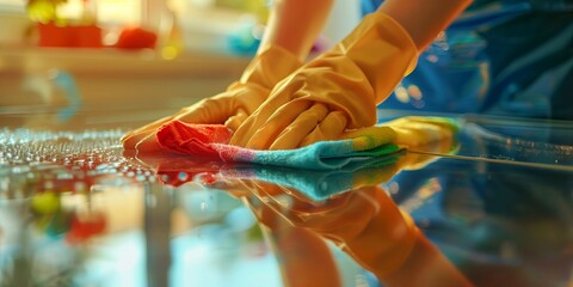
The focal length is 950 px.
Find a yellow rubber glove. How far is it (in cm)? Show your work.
Location: (333, 89)
Edge pixels: (245, 146), (410, 38)
Apparent span = sqrt((410 - 245)^2 + (146 - 38)^2) = 197 px
True span ≈ 23.3 cm
Distance from the camera = focal length * true span / apparent span = 950 * 23.3 / 197 = 112.4 cm
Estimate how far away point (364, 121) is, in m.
1.125
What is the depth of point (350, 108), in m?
1.110
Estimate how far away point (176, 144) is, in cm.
110.4
